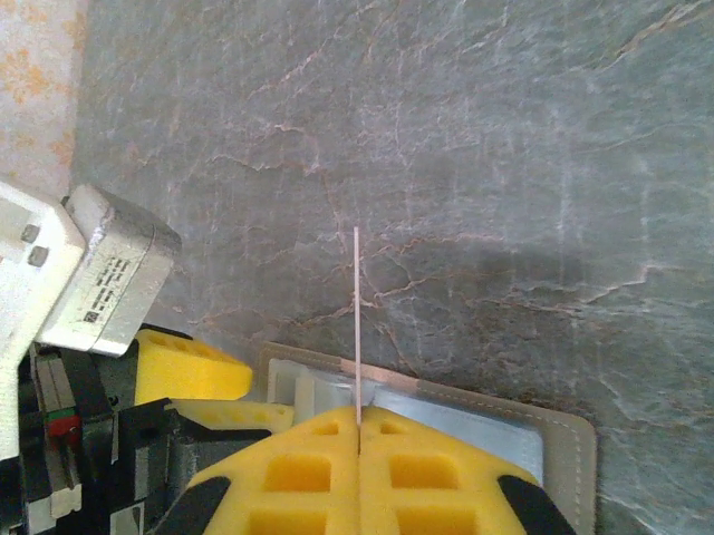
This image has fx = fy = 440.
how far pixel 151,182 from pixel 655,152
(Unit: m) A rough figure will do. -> 0.32 m
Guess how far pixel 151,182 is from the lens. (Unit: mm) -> 329 mm
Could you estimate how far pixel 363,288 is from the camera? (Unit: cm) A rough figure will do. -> 18 cm
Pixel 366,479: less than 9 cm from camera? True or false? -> true
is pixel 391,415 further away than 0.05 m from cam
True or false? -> true
